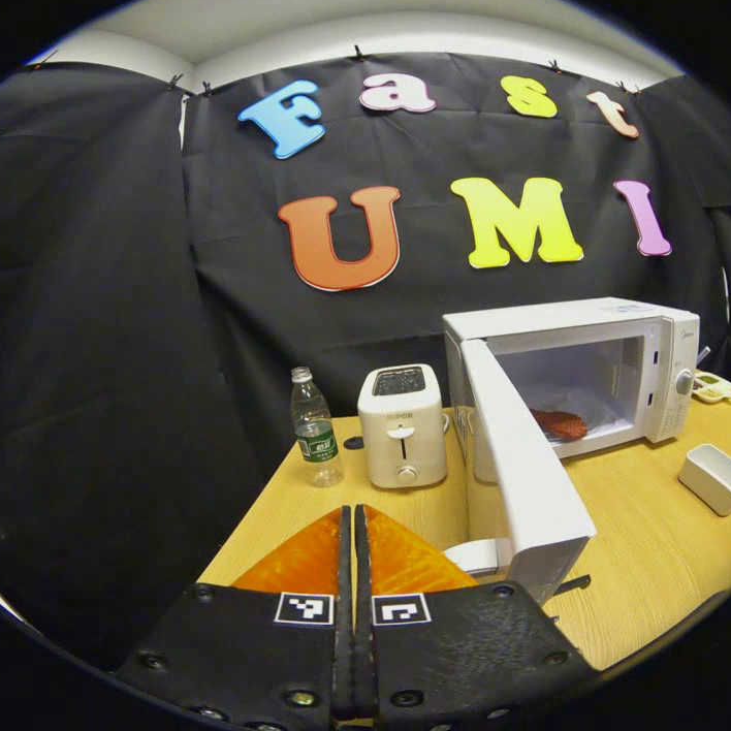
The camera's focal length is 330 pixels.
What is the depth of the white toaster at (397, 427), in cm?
45.3
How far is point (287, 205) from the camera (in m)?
0.725
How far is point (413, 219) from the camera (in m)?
0.742
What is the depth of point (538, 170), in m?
0.681
